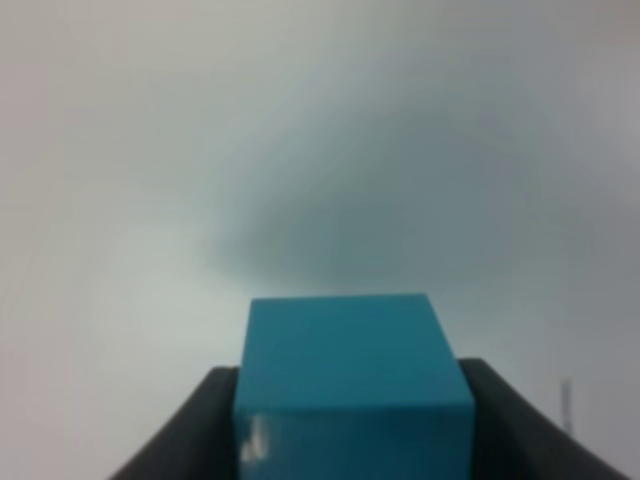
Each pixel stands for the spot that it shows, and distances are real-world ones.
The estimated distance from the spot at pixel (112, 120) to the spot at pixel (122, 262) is 4.5 centimeters.
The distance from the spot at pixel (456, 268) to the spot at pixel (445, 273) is 0.4 centimeters.
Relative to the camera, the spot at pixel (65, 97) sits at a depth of 18.9 centimeters.
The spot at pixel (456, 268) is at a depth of 19.5 centimeters.
